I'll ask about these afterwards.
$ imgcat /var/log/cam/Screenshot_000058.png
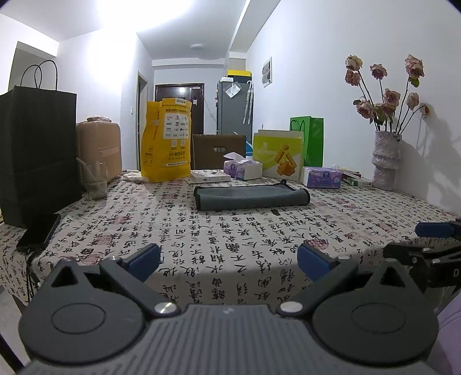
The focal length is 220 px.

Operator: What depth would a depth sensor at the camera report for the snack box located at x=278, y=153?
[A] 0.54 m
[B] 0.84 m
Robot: B
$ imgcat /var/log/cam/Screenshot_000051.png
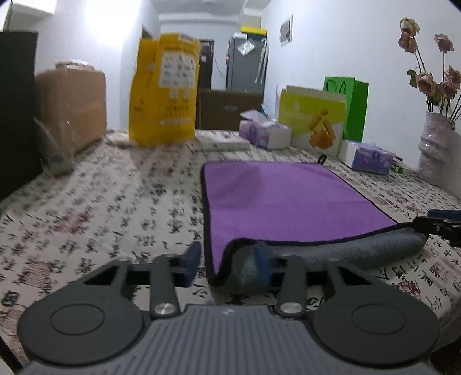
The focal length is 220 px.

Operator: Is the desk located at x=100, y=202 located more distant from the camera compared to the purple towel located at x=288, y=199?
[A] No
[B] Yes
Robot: A
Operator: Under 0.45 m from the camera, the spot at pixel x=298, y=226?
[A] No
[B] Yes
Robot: B
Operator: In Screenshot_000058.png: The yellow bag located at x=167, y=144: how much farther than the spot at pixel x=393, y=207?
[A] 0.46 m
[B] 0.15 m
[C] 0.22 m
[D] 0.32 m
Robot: C
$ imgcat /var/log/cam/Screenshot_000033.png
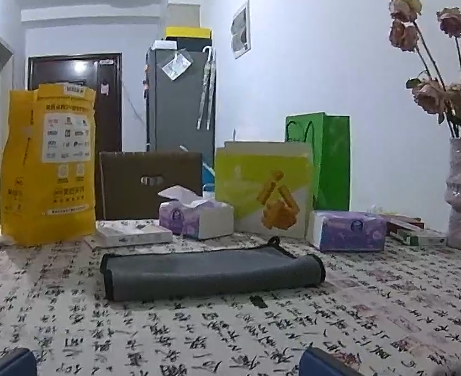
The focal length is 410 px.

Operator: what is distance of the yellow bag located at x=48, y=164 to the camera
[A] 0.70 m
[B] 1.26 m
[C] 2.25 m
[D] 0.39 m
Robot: A
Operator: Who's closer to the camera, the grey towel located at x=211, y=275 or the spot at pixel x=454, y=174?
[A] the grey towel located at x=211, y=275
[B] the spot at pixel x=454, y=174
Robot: A
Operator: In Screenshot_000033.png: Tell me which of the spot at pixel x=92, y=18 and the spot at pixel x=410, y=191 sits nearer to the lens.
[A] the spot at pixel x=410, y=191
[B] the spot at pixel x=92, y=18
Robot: A
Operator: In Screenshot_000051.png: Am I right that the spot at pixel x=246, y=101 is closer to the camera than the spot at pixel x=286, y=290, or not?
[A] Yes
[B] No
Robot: B
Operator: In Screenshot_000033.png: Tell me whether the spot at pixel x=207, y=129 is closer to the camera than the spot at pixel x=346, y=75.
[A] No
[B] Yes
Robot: A
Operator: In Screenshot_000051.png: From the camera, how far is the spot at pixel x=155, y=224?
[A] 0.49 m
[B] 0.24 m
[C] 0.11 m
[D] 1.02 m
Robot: B
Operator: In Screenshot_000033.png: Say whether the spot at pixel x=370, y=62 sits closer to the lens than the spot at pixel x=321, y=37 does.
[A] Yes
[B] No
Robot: A
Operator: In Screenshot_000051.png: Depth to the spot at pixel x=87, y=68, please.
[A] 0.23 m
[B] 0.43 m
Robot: B
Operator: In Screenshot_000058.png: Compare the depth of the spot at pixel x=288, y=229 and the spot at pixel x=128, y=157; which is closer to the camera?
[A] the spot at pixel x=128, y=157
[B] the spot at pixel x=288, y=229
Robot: B
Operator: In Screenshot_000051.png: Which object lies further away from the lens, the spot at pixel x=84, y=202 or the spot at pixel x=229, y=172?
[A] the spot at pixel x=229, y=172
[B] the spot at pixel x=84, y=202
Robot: A
